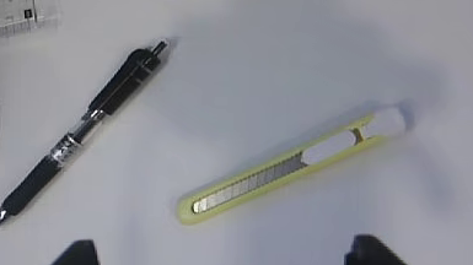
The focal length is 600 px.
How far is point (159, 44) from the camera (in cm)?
33.5
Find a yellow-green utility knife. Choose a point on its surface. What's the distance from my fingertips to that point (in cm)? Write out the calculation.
Where the fingertips would meet: at (217, 254), depth ≈ 12.1 cm
Yellow-green utility knife: at (370, 130), depth ≈ 29.6 cm
Forward = object depth - fingertip depth = 29.6 - 12.1 = 17.5 cm
Right of the fingertips ≈ 7.3 cm
Down from the fingertips ≈ -2.4 cm
Total distance = sqrt(forward^2 + right^2 + down^2) = sqrt(17.5^2 + 7.3^2 + (-2.4)^2) = 19.1 cm
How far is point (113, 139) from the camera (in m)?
0.34
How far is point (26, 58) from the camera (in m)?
0.36
